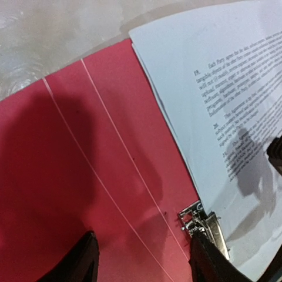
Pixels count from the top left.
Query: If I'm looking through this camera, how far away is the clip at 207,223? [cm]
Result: Around 13.1 centimeters.
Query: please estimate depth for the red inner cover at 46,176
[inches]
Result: Around 3.2 inches.
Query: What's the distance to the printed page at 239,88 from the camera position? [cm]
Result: Around 13.5 centimeters.
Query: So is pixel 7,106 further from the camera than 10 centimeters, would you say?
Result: No.
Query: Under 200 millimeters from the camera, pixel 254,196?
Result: Yes.
